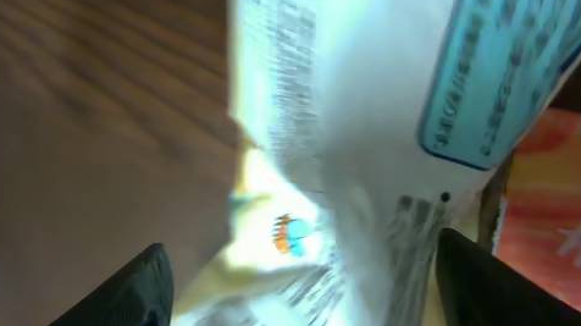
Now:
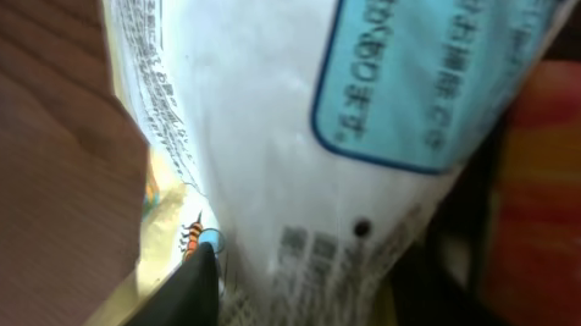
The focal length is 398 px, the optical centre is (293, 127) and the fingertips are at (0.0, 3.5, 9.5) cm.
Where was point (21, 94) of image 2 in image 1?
[114, 108]
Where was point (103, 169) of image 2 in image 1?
[186, 173]
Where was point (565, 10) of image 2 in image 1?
[564, 78]
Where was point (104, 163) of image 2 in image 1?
[186, 168]
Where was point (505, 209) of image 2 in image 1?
[510, 209]
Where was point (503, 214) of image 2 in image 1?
[508, 212]
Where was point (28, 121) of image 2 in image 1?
[120, 131]
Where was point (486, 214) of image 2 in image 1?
[497, 212]
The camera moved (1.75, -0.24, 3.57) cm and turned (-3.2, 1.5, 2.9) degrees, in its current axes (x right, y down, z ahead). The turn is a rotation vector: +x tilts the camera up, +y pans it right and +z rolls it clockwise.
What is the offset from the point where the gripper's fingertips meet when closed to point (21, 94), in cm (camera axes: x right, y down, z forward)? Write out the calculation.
Same point in image 1: (114, 108)
Lens distortion: small
With the camera's turn undone = (114, 108) rotated by (3.2, -1.5, -2.9) degrees = (99, 95)
Parallax in x = 99 − 21 = 78 px
Pixels from centre = 99 − 293 = -194 px
Depth = (focal length × move right − pixels from centre × move ahead) ÷ parallax = (398 × 1.75 − (-194) × 3.57) ÷ 78 = (696.5 − (-692.58)) ÷ 78 = 1389.08 ÷ 78 = 17.8 cm
Right of the camera = (x − centre x) × depth ÷ focal length = (21 − 293) × 17.8 ÷ 398 = -12.2 cm
Down from the camera = (y − centre y) × depth ÷ focal length = (94 − 127) × 17.8 ÷ 398 = -1.5 cm
From the fingertips = (right, down, depth) − fingertips = (-12.2, -1.5, 17.8) − (0.0, 3.5, 9.5) = (-12.2, -5.0, 8.3) cm
Would closing now pinch that exact spot? no
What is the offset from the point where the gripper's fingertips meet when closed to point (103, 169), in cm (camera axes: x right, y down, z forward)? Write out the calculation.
Same point in image 1: (186, 173)
Lens distortion: small
With the camera's turn undone = (186, 173) rotated by (3.2, -1.5, -2.9) degrees = (177, 156)
Parallax in x = 177 − 103 = 74 px
Pixels from centre = 177 − 293 = -116 px
Depth = (focal length × move right − pixels from centre × move ahead) ÷ parallax = (398 × 1.75 − (-116) × 3.57) ÷ 74 = (696.5 − (-414.12)) ÷ 74 = 1110.62 ÷ 74 = 15.0 cm
Right of the camera = (x − centre x) × depth ÷ focal length = (103 − 293) × 15.0 ÷ 398 = -7.2 cm
Down from the camera = (y − centre y) × depth ÷ focal length = (169 − 127) × 15.0 ÷ 398 = 1.6 cm
From the fingertips = (right, down, depth) − fingertips = (-7.2, 1.6, 15.0) − (0.0, 3.5, 9.5) = (-7.2, -1.9, 5.5) cm
Would closing now pinch that exact spot? no
